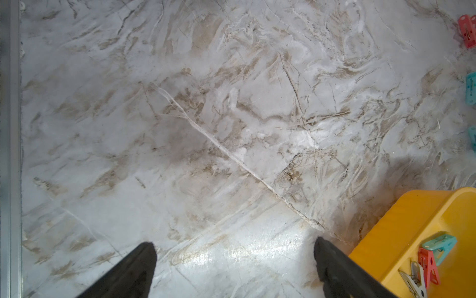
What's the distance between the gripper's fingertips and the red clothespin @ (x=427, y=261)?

About 34.9 cm from the red clothespin @ (x=427, y=261).

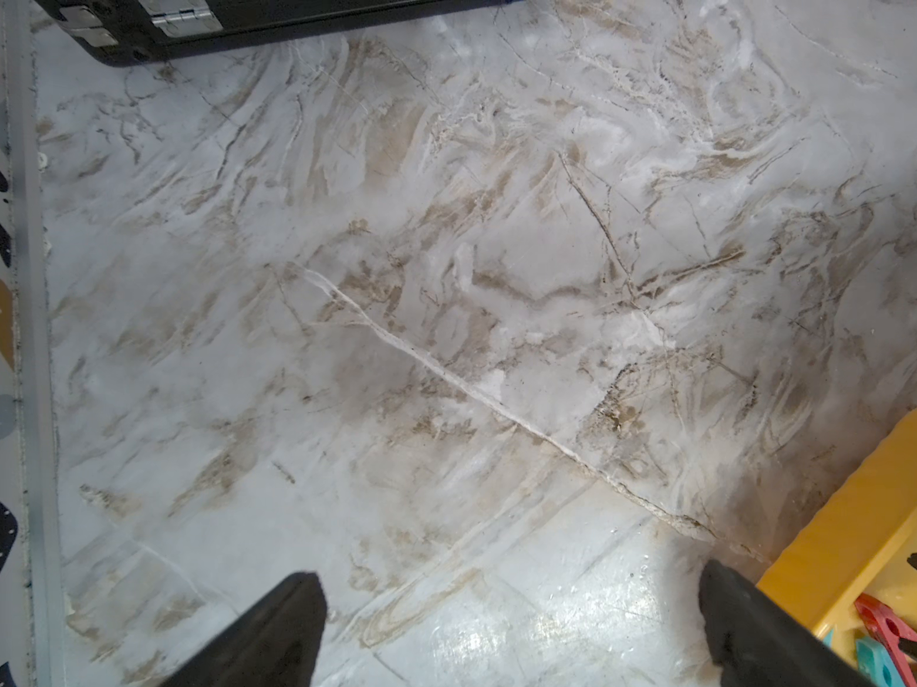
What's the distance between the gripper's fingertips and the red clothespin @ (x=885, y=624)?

About 26.8 cm from the red clothespin @ (x=885, y=624).

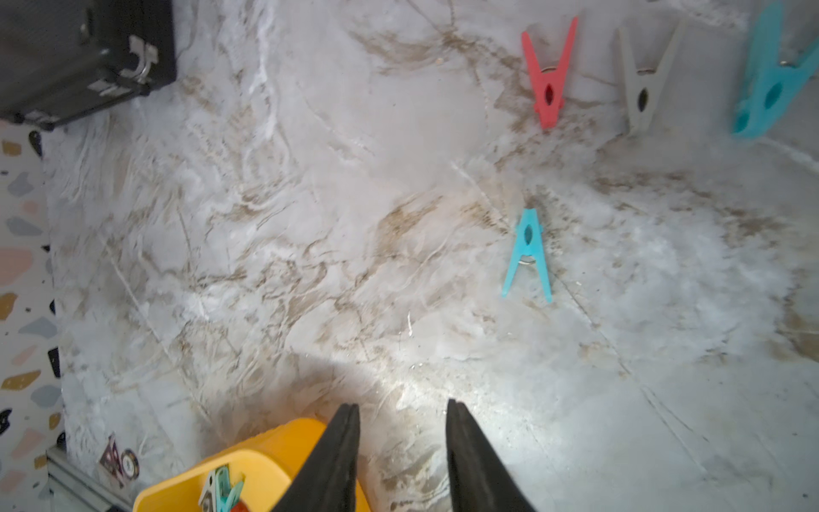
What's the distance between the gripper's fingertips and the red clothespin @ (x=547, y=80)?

About 18.4 cm from the red clothespin @ (x=547, y=80).

